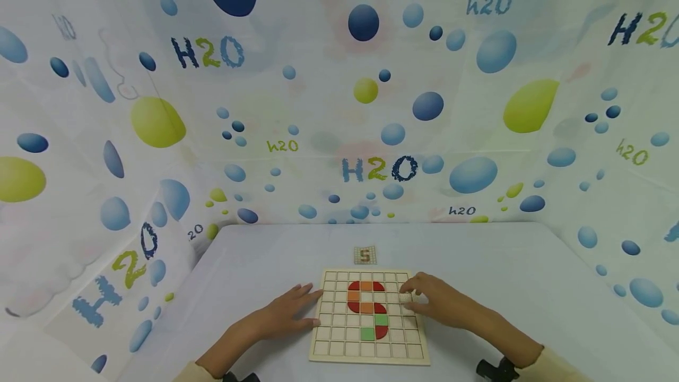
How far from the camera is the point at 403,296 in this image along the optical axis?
568mm

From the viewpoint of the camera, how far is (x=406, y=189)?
0.72m

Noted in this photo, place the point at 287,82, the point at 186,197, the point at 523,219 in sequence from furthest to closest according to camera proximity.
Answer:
the point at 523,219
the point at 186,197
the point at 287,82

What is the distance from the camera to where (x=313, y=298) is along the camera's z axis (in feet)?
1.83

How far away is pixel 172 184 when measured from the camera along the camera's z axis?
0.64 metres

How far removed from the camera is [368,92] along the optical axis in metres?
0.55

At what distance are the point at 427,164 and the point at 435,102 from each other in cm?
17.7

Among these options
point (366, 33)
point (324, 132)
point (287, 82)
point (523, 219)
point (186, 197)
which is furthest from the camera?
point (523, 219)

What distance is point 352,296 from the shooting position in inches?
22.56

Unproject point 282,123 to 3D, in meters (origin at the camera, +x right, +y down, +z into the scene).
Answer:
(-0.153, -0.176, 0.602)

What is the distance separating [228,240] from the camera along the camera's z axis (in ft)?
2.46

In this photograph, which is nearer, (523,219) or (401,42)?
(401,42)

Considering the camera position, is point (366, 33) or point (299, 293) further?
point (299, 293)

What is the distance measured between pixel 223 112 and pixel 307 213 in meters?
0.38

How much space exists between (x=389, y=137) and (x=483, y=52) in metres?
0.26

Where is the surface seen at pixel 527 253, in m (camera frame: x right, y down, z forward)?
(0.468, 0.182, 0.657)

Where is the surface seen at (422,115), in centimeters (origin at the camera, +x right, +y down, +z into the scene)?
(17.2, -19.0, 58.1)

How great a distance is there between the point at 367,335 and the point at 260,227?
1.561 feet

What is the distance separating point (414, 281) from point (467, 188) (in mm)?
368

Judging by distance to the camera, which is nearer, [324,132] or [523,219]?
[324,132]

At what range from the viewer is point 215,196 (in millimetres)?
756

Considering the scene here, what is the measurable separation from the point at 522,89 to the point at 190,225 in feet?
3.00

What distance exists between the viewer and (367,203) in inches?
29.58
